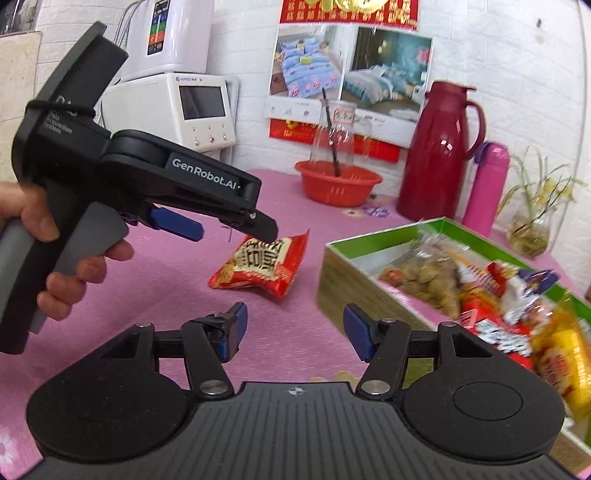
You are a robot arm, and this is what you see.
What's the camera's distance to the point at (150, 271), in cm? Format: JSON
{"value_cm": 28.2}

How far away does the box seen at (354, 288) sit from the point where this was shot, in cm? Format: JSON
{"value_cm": 20.9}

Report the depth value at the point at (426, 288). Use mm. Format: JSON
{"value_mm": 176}

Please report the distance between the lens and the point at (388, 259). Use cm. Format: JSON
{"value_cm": 29.2}

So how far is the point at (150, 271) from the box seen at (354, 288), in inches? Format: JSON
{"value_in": 8.8}

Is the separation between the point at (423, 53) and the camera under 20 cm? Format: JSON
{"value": false}

